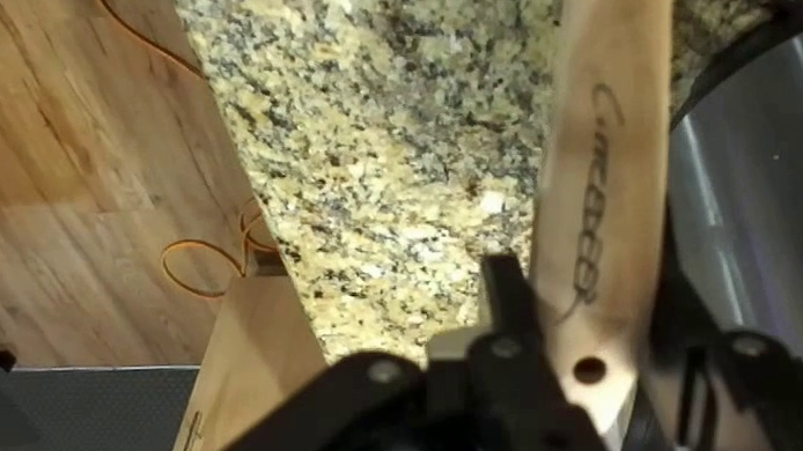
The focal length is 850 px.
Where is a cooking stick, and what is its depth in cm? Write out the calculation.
Position in the image: (604, 168)
Opposite edges: (552, 118), (668, 127)
Apparent size = sqrt((668 - 552)^2 + (127 - 118)^2) = 116 px
Physical size: about 2.0 cm
Depth = focal length * physical size / apparent size = 850 * 2.0 / 116 = 14.7 cm
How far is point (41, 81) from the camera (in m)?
1.58
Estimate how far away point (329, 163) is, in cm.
45.0
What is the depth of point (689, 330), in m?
0.14
